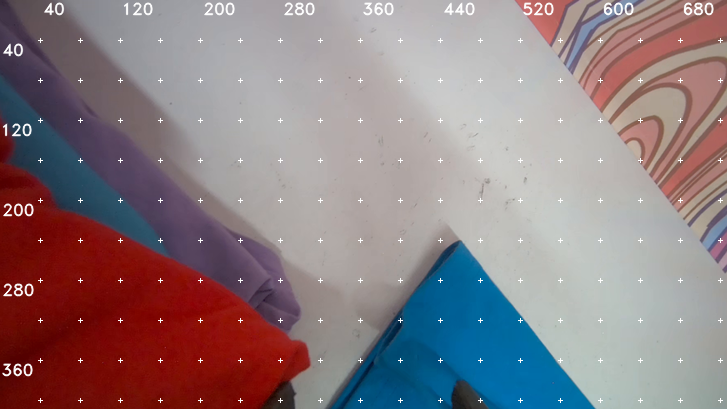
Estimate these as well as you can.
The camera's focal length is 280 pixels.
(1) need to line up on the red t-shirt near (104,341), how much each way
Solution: Shift 7 centimeters to the left and 3 centimeters up.
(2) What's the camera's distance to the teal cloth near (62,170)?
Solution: 9 centimeters, roughly.
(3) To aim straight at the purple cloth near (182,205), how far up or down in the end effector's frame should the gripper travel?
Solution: Jog 5 centimeters up.
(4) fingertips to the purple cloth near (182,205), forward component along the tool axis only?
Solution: Roughly 6 centimeters.
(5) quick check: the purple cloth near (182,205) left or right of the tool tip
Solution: Left, as far as I can tell.
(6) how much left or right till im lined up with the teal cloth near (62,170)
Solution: Roughly 10 centimeters to the left.
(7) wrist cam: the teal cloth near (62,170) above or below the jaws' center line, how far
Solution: Jog 7 centimeters up.
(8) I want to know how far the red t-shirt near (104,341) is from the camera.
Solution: I'd estimate 7 centimeters.
